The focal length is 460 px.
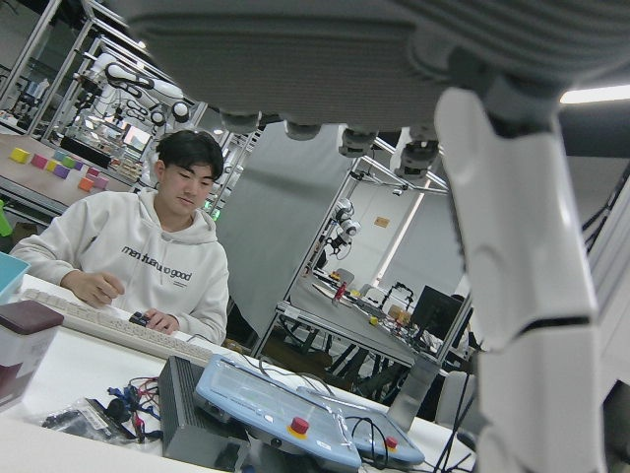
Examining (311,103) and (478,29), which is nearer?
(478,29)

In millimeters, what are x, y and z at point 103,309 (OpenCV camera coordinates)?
(-515, 183, 1103)

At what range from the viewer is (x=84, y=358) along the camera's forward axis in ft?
2.725

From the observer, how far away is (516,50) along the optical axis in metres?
0.068

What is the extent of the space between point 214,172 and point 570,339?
1.326 m

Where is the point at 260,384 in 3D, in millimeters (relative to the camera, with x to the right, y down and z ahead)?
(-108, 288, 871)

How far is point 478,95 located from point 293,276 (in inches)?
94.33

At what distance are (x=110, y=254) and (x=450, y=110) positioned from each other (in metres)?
1.387

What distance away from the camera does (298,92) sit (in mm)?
97

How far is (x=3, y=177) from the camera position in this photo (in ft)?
6.199

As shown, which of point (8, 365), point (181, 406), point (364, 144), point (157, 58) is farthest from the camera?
point (181, 406)

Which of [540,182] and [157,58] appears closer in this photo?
[540,182]

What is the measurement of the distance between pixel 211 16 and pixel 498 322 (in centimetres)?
7.4

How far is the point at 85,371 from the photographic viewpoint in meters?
0.792

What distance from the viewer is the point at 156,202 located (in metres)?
1.411

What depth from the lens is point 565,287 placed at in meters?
0.071

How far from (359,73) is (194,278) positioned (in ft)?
4.685

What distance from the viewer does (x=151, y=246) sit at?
137.4 cm

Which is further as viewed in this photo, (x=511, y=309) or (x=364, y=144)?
(x=364, y=144)

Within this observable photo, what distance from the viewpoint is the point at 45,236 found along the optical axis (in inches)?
50.22

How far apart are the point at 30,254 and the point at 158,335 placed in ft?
1.514

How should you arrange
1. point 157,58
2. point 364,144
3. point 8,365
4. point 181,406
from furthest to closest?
point 181,406 → point 8,365 → point 364,144 → point 157,58

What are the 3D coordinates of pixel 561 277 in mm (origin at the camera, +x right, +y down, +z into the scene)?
(39, 7, 72)
